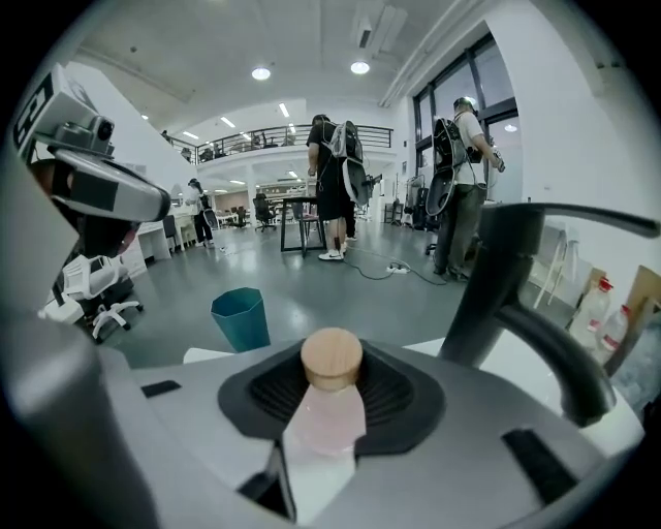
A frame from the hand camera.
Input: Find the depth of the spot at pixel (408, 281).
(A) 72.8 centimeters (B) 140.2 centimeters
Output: (B)
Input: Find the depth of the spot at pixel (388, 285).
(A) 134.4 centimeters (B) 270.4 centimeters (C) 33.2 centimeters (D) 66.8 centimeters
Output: (A)
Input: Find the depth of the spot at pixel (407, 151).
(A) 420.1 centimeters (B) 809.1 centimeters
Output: (A)
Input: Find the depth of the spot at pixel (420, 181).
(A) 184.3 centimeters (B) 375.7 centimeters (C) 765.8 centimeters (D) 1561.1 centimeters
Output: (B)
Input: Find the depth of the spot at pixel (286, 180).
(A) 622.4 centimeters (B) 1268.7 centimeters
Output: (A)
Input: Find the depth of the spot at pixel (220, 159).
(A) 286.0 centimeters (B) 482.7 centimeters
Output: (B)
